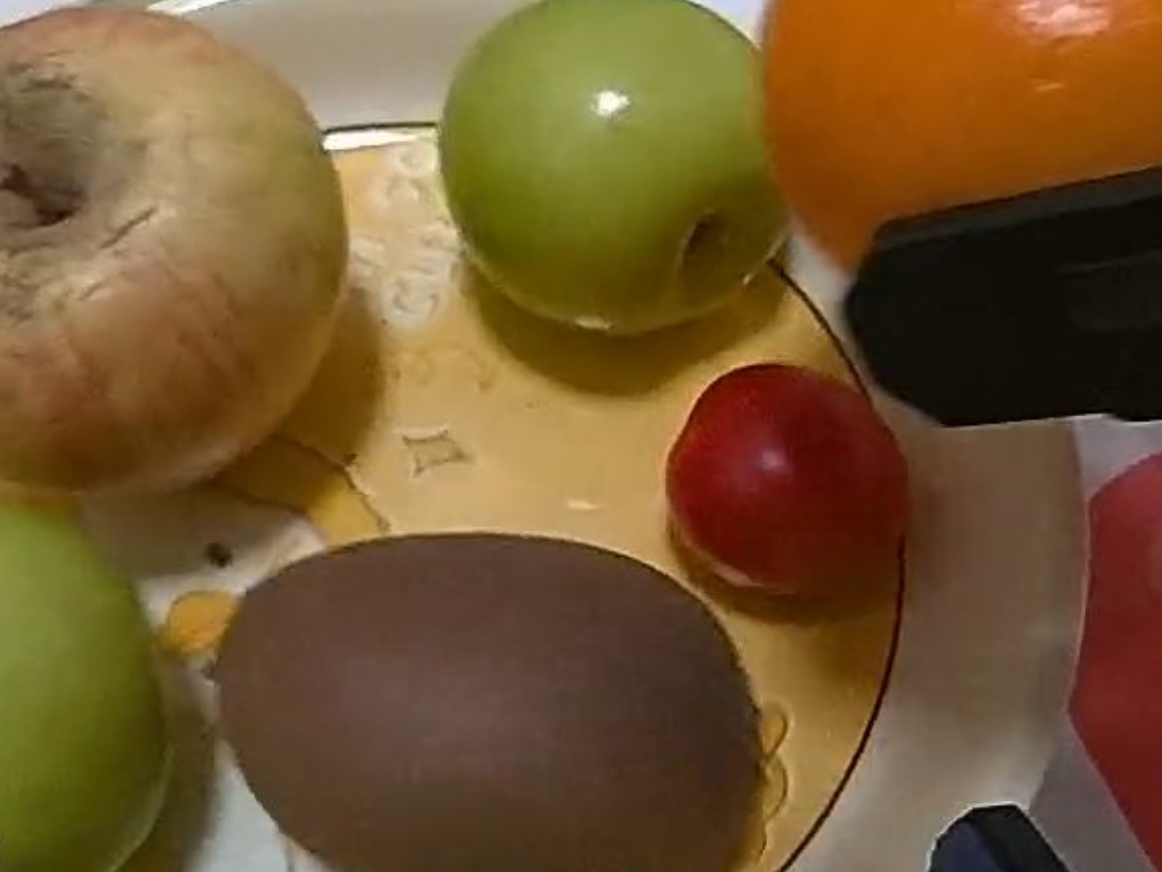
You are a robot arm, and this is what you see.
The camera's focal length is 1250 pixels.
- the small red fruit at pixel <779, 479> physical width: 3.3 centimeters
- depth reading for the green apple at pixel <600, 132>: 16.3 centimeters
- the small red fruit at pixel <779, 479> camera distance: 15.6 centimeters
